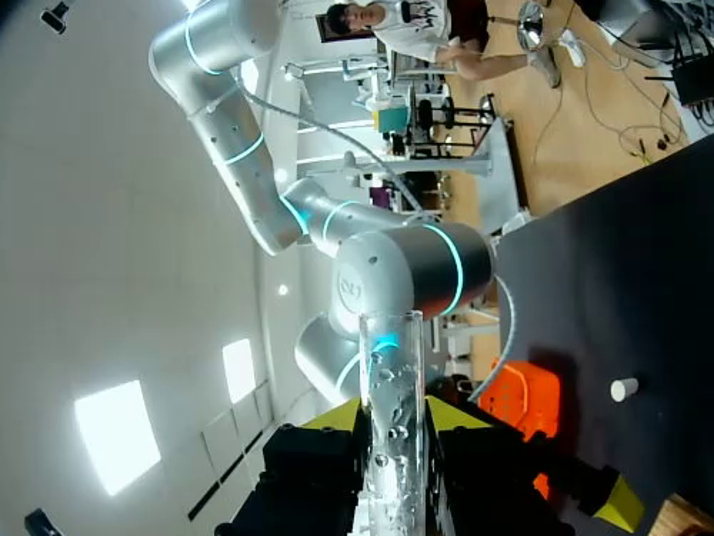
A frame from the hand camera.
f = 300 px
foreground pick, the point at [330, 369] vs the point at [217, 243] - The point at [330, 369]
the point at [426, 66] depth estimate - 3.3 meters
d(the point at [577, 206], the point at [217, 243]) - 3.1 meters
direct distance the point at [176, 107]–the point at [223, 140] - 2.5 meters
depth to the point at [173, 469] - 1.6 meters
